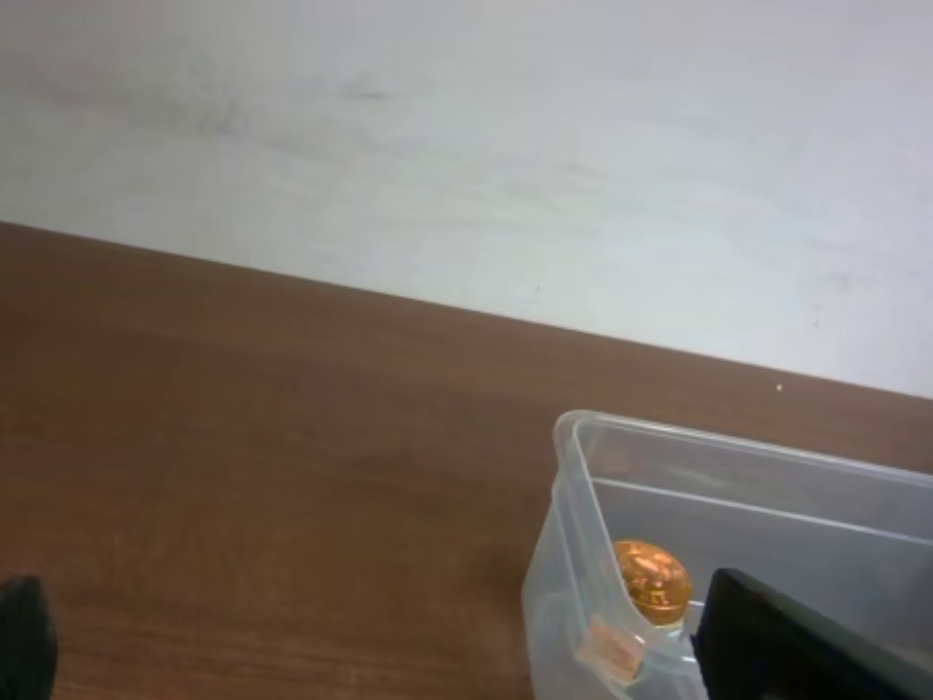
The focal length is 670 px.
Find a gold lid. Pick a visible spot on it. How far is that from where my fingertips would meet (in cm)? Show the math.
Where the fingertips would meet: pixel (377, 608), depth ≈ 9.5 cm
Gold lid: pixel (658, 583), depth ≈ 28.6 cm
Ahead = object depth - fingertip depth = 28.6 - 9.5 = 19.1 cm
Right of the fingertips ≈ 11.8 cm
Down from the fingertips ≈ 5.7 cm
Distance = √(ahead² + right² + down²) = √(19.1² + 11.8² + 5.7²) = 23.2 cm
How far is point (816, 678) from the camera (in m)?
0.071
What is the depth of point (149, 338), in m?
0.489
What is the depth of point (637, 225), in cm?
60.4
